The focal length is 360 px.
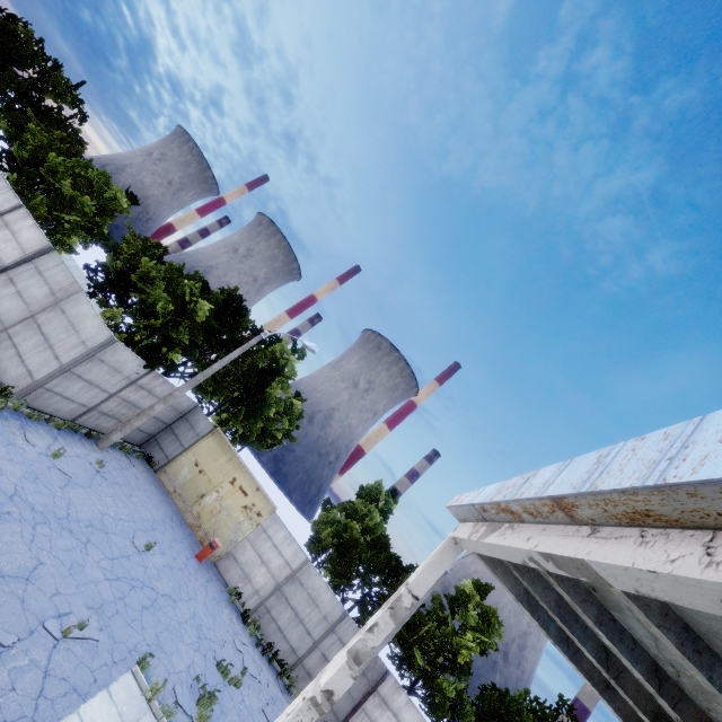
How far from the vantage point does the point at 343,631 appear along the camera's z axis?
17.2m

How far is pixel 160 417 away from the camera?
64.1 feet

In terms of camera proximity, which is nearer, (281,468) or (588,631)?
(588,631)

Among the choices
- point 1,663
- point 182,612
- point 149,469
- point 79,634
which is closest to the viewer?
point 1,663

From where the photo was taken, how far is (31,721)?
6309mm

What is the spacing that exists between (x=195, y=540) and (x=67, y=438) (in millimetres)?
7990

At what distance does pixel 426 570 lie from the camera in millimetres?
6785

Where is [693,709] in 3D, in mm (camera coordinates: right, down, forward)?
(4188, 4387, 4551)

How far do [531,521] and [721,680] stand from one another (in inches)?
82.5

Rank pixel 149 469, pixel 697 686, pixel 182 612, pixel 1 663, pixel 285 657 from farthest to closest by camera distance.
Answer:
pixel 149 469
pixel 285 657
pixel 182 612
pixel 1 663
pixel 697 686

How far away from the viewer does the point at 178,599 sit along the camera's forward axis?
13.1m

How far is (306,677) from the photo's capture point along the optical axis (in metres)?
16.5

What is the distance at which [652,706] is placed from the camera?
533 cm

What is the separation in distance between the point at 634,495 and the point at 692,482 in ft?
1.91

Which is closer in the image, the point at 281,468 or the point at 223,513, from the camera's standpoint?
the point at 223,513

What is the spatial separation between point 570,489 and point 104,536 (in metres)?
14.0

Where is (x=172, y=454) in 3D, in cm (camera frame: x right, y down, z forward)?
(-1050, 517, 2006)

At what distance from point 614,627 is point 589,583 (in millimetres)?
629

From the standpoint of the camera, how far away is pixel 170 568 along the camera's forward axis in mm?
14172

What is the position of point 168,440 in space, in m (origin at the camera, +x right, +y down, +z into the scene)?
(-10.83, 4.48, 20.33)

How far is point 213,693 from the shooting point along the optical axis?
1036 cm

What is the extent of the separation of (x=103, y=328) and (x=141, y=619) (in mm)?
9812

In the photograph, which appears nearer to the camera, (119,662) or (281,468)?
(119,662)
